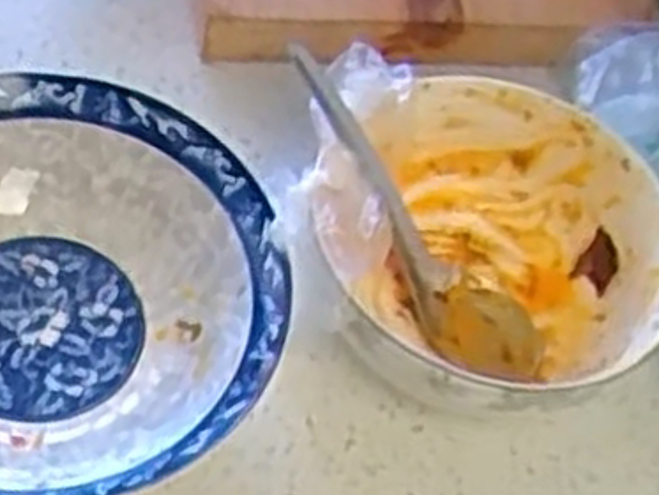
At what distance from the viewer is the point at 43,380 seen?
51.8 cm

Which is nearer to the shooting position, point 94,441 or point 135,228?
point 94,441

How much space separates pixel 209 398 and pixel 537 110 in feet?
0.66

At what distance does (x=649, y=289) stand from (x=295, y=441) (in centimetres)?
16.1

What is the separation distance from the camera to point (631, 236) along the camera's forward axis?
0.57 metres

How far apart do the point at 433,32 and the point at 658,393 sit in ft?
0.68

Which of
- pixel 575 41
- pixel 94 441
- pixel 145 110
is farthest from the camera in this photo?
pixel 575 41

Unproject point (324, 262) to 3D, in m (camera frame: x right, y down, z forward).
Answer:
(-0.002, 0.006, 0.503)

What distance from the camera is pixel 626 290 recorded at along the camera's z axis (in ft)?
1.85

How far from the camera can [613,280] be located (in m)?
0.57

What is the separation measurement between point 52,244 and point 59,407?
3.11 inches

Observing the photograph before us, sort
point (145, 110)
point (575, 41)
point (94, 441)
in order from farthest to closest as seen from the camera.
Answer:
point (575, 41) → point (145, 110) → point (94, 441)

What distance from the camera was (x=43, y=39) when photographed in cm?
63.8

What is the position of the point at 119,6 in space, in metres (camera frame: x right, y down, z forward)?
(-0.111, -0.128, 0.661)

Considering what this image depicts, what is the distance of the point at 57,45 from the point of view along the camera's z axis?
63.5 cm

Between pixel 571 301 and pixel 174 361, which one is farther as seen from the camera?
pixel 571 301

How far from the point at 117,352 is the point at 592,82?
11.25 inches

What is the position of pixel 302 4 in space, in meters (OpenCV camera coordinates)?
(-0.013, -0.124, 0.644)

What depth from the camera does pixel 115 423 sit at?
504mm

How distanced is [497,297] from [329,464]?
111 mm

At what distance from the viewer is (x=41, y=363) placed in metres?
0.52

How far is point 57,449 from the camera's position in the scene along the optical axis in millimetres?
488
